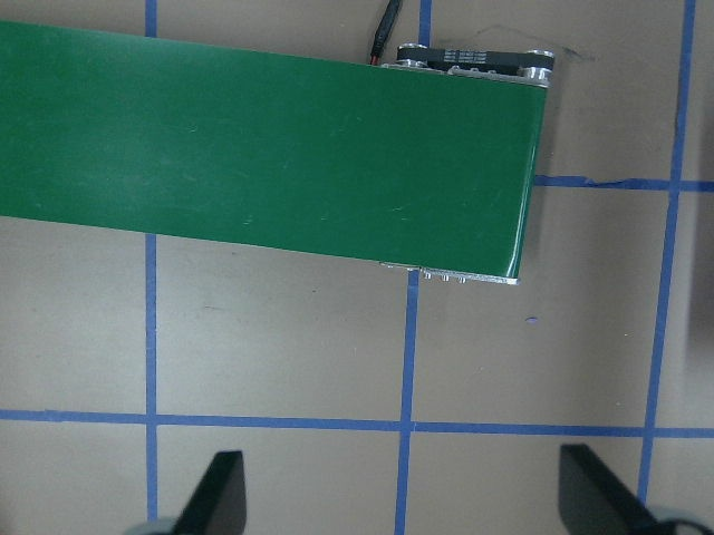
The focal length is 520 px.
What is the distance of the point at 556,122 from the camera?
0.469 meters

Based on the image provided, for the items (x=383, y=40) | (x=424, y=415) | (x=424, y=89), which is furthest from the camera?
(x=424, y=415)

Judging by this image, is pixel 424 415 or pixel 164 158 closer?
pixel 164 158

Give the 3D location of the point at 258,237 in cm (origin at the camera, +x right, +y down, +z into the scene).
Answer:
(-8.3, -2.1, 40.5)

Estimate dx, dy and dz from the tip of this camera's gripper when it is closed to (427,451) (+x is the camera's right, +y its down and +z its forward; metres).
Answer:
(0.052, 0.123, 0.343)

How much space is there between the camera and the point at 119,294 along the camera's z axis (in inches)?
18.92

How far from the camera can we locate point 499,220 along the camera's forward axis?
408mm

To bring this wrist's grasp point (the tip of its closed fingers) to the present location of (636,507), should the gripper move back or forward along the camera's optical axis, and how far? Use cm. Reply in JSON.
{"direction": "back", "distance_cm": 4.9}

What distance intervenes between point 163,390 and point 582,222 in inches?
16.79

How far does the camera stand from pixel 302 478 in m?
0.504

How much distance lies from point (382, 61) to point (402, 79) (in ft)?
0.251

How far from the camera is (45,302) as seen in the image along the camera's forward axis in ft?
1.576

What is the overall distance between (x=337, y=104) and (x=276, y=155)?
0.203 ft

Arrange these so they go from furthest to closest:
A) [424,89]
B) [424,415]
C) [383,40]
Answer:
[424,415]
[383,40]
[424,89]

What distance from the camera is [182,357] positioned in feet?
1.602

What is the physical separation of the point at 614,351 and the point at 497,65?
291 mm

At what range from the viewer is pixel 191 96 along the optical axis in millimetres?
397

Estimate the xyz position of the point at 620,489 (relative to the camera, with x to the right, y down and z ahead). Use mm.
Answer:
(59, 52, 117)

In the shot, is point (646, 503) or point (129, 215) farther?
point (646, 503)

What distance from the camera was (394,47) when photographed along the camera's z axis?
1.506 ft

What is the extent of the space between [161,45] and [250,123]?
0.293 ft

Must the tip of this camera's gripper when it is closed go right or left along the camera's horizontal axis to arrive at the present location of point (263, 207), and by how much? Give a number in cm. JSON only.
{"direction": "left", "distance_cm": 8.9}

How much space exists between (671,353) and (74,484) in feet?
1.947

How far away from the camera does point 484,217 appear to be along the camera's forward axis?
407mm

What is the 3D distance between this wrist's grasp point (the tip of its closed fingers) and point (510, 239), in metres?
0.282

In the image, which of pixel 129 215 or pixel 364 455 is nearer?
pixel 129 215

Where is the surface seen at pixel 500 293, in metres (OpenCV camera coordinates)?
(0.129, 0.028, 0.486)
